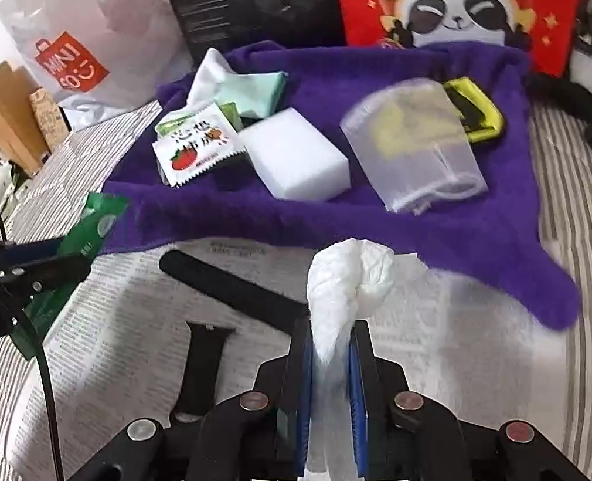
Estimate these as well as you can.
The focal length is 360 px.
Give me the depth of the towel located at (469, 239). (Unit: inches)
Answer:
7.1
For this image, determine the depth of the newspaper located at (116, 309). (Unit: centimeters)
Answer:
25.4
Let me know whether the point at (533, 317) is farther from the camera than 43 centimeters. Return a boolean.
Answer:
False
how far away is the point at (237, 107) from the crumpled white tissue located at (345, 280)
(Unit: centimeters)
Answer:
26.4
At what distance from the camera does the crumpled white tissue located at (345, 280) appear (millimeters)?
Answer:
115
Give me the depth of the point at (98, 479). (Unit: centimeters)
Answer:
5.0
